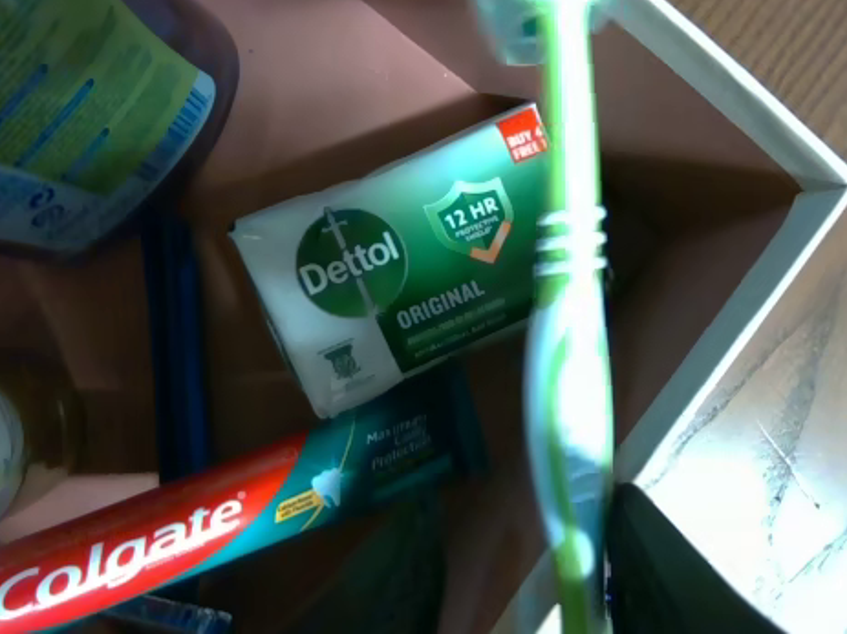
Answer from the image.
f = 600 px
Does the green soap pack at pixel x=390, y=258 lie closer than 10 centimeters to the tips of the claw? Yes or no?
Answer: yes
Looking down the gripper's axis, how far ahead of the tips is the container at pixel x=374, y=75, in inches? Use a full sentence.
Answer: In the gripper's forward direction, the gap from the tips to the container at pixel x=374, y=75 measures 5 inches.
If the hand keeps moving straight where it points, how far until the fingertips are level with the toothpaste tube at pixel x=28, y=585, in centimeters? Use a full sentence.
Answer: Measured along the approach axis, the fingertips are short of the toothpaste tube at pixel x=28, y=585 by 1 centimeter.
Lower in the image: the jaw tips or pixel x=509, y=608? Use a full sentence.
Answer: Pixel x=509, y=608 is lower in the image.
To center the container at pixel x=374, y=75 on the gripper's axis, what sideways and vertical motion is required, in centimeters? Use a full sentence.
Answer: Aligning the claw with the container at pixel x=374, y=75 in the gripper's frame takes 4 centimeters to the left and 6 centimeters up.
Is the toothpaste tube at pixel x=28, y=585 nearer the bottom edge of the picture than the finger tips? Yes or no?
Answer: Yes.
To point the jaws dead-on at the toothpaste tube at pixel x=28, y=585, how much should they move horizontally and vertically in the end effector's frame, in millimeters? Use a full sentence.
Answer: The sideways and vertical offset from the gripper's axis to the toothpaste tube at pixel x=28, y=585 is 95 millimeters to the left and 29 millimeters down.
